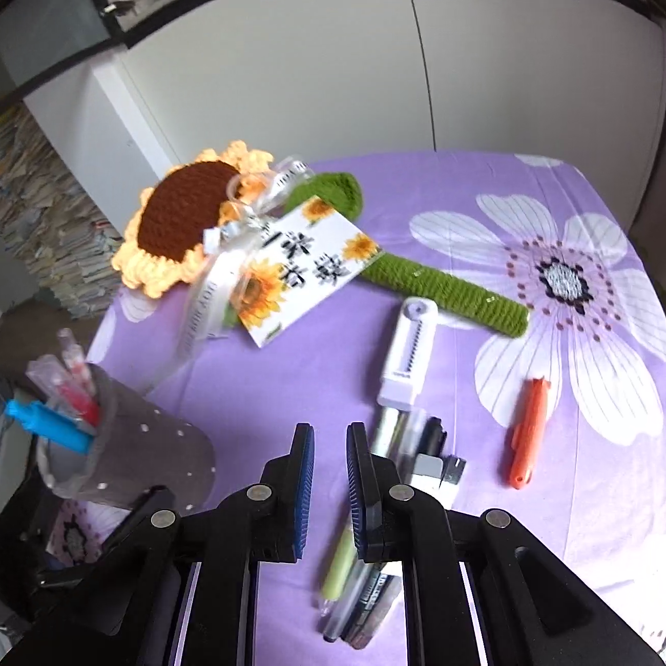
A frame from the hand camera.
grip width for the card: 0.101 meters
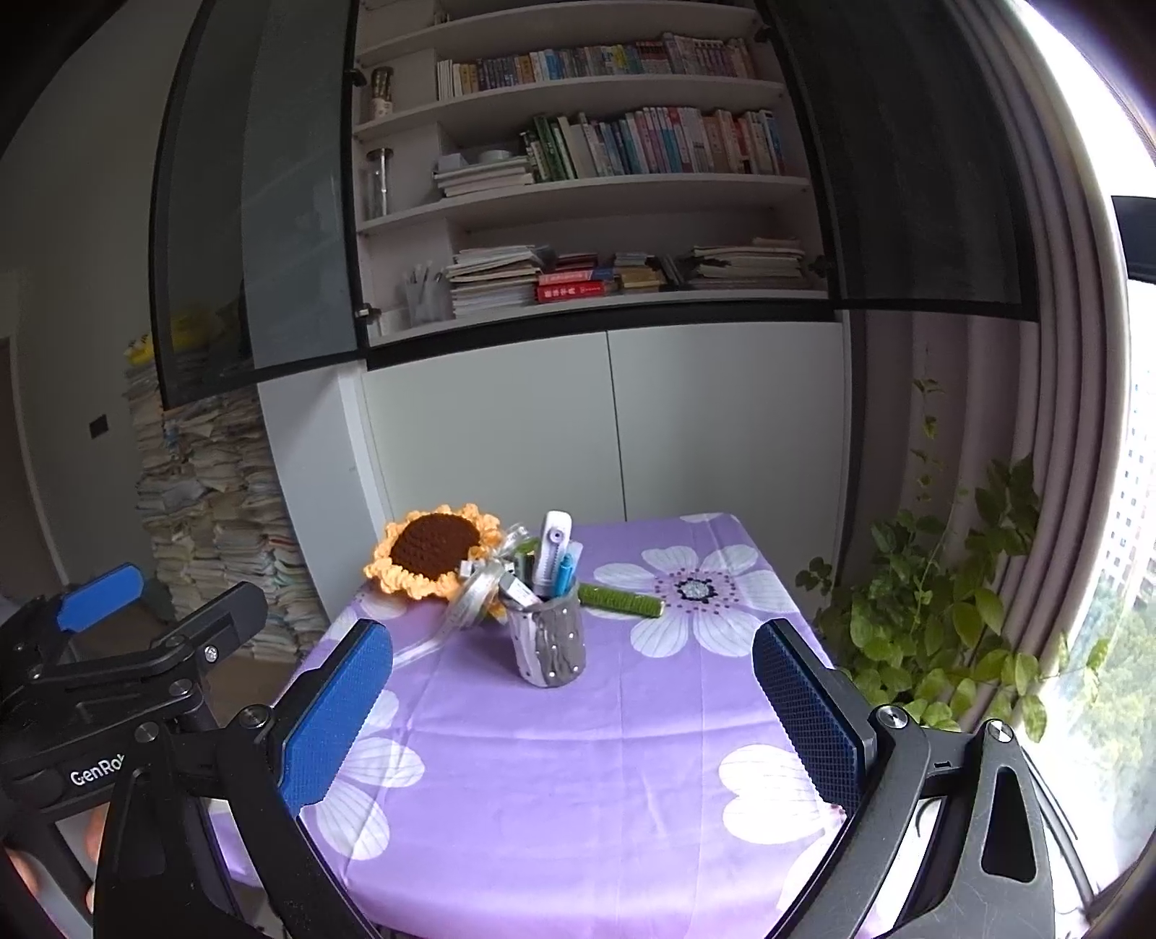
grip width for the pen holder seen at [543, 630]: 0.063 meters
